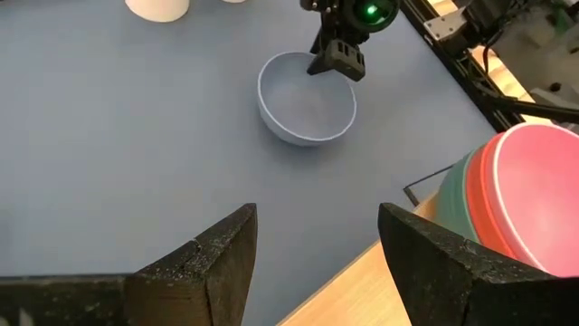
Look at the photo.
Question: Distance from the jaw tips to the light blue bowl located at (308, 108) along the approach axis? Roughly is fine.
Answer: That'd be 41 centimetres.

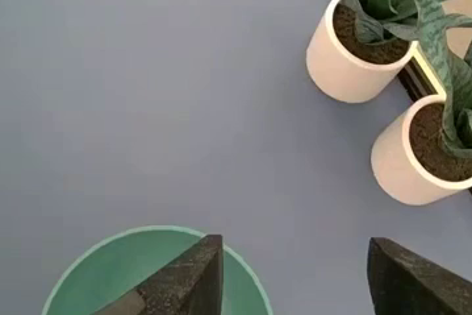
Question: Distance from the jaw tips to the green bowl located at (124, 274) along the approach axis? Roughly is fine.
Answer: That'd be 18 centimetres.

